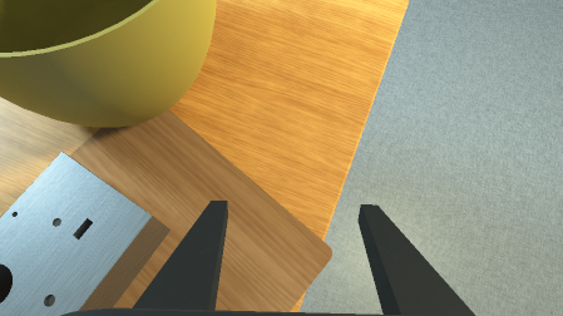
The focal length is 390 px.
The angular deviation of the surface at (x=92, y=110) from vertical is 9 degrees.
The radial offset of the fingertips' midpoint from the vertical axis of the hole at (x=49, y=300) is 17.0 cm.
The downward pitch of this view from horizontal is 70 degrees.
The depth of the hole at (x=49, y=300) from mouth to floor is 0.7 cm.
